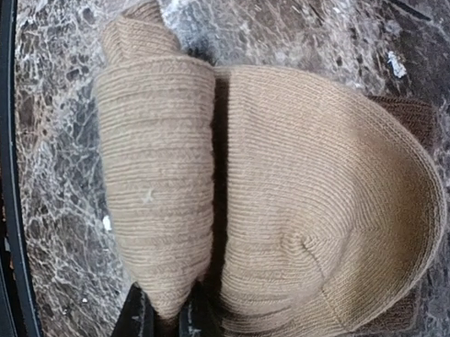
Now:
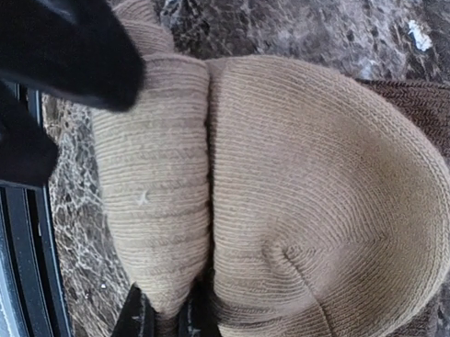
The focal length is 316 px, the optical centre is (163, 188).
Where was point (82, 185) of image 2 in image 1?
[61, 195]
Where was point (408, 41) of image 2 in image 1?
[387, 69]
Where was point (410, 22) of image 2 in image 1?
[389, 53]
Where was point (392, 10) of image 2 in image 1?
[375, 41]
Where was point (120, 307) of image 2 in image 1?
[104, 319]
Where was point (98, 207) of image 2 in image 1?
[80, 218]
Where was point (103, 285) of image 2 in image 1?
[85, 299]
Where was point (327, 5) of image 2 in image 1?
[320, 32]
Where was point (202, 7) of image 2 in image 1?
[202, 23]
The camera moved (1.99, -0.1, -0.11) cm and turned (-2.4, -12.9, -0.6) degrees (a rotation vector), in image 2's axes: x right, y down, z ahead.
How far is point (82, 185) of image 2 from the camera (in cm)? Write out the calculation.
Match in image 1: (61, 195)
Lens distortion: small
Corrected for the turn = (61, 195) rotated by (2.4, 12.9, 0.6) degrees = (135, 181)
Parallax in x = 135 − 82 = 53 px
Pixels from centre = 135 − 163 = -28 px
Depth = (focal length × move right − pixels from centre × move ahead) / parallax = (316 × 1.99 − (-28) × (-0.11)) / 53 = (628.84 − 3.08) / 53 = 625.76 / 53 = 11.8 cm
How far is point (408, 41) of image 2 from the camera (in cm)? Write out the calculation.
Match in image 1: (387, 69)
Lens distortion: too large to triangulate
Estimated depth ≈ 5.4 cm
